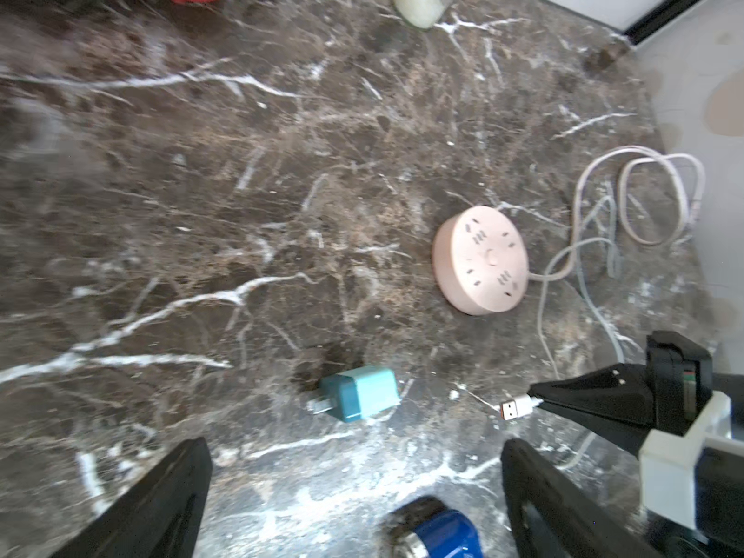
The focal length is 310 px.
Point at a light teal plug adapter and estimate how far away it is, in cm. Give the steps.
Pixel: (357, 392)
Edge pixels: (308, 406), (396, 384)
Apparent span = sqrt((396 - 308)**2 + (406 - 384)**2) = 91 px
True span ~ 6.5 cm
Distance from the camera = focal length * true span / apparent span = 310 * 6.5 / 91 = 22.1 cm
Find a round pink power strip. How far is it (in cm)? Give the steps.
Pixel: (481, 268)
Edge pixels: (472, 207), (487, 313)
Apparent span = sqrt((487 - 472)**2 + (313 - 207)**2) = 107 px
True span ~ 9.8 cm
Distance from the camera = focal length * true span / apparent span = 310 * 9.8 / 107 = 28.4 cm
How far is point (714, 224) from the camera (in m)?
0.586
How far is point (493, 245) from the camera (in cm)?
31.3
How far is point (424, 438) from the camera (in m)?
0.278
